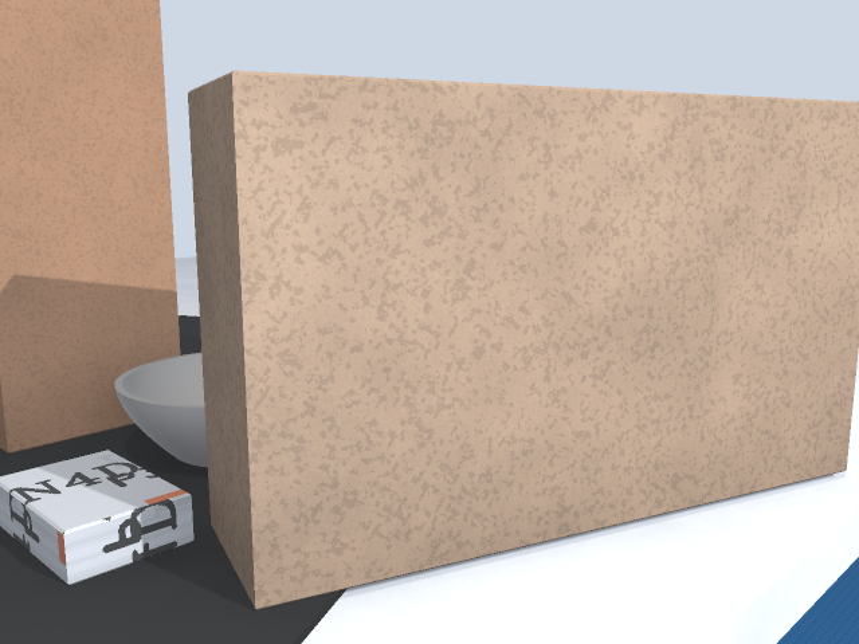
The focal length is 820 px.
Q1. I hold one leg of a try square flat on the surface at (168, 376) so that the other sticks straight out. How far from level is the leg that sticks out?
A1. About 23 deg.

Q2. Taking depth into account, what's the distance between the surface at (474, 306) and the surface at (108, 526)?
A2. About 5in.

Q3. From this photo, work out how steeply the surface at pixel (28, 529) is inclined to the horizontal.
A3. About 90 deg.

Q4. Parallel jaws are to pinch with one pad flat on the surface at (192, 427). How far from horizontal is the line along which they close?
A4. About 26 deg.

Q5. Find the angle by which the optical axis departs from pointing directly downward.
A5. About 79 deg.

